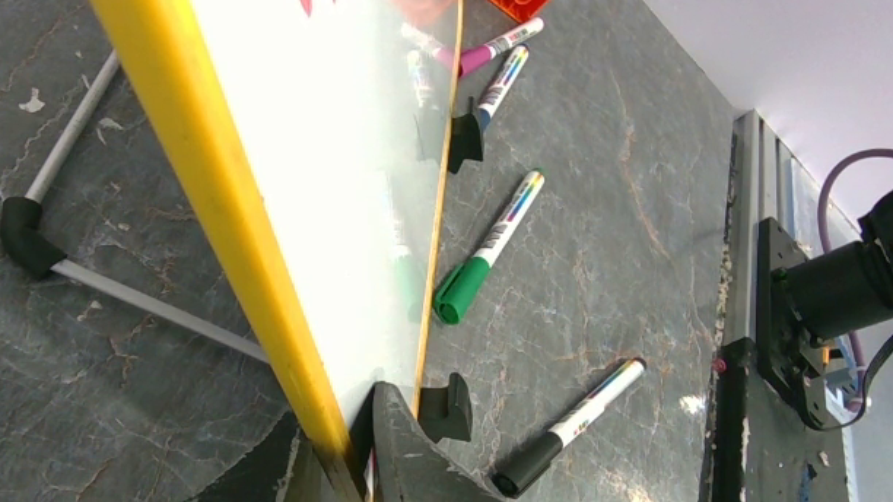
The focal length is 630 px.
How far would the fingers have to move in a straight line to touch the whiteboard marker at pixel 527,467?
6 inches in a straight line.
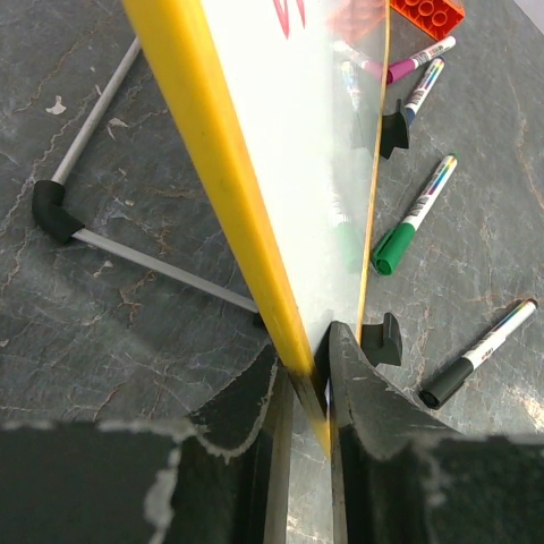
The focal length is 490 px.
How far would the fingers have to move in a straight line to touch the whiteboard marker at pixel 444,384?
5 inches in a straight line.
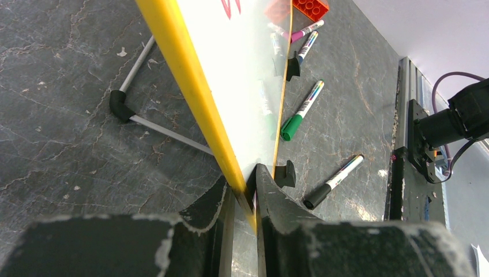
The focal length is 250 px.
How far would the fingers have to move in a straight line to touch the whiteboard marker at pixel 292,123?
6 inches in a straight line.
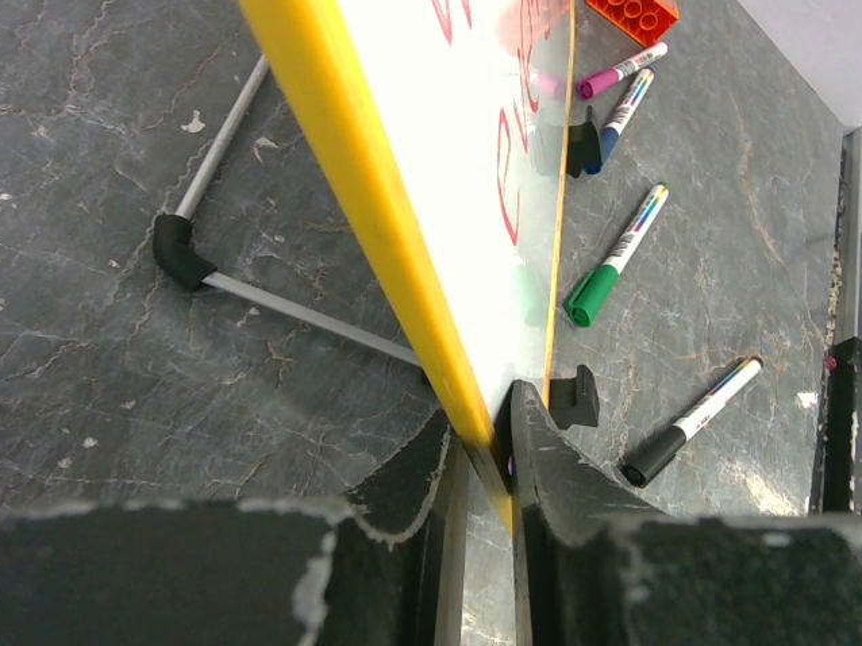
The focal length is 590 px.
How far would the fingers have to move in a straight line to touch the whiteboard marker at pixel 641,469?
5 inches in a straight line.
